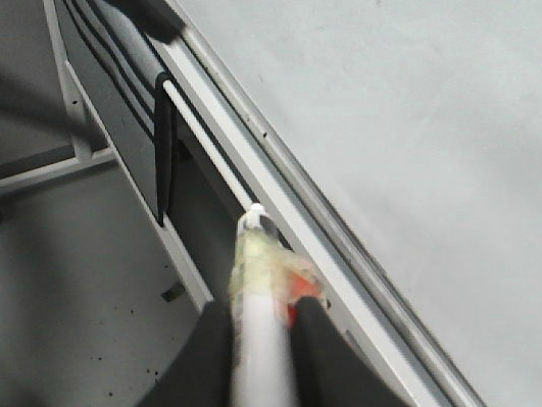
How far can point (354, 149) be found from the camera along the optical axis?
0.912 feet

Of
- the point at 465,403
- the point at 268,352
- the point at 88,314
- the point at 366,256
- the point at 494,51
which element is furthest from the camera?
the point at 88,314

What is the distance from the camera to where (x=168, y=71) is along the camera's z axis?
51.3cm

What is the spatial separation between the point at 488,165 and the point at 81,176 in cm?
123.7

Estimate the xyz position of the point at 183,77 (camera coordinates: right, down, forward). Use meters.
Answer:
(-0.079, -0.114, 0.449)

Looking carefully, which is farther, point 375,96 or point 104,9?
point 104,9

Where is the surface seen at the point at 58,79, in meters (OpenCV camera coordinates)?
(-0.434, -0.254, 1.022)

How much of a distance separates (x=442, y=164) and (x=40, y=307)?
1.052 metres

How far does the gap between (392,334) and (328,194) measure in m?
0.100

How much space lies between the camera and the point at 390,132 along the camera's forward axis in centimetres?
24.9

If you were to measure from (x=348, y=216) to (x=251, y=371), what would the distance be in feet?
0.742

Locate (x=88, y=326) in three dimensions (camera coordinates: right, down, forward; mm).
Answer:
(-390, 264, 1069)

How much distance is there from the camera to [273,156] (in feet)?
1.158

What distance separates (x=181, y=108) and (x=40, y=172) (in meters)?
0.864

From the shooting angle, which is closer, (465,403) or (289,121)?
(465,403)

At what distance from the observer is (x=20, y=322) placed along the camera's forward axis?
1.048 metres

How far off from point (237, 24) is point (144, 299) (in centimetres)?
90.0

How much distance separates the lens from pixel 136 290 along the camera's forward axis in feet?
3.743

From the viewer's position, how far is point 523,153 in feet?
0.628

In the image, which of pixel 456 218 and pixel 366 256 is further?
pixel 366 256

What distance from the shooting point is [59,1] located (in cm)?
76.6

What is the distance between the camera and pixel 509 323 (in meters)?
0.226

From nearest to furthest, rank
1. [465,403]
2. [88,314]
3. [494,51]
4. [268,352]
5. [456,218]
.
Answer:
[268,352], [494,51], [456,218], [465,403], [88,314]
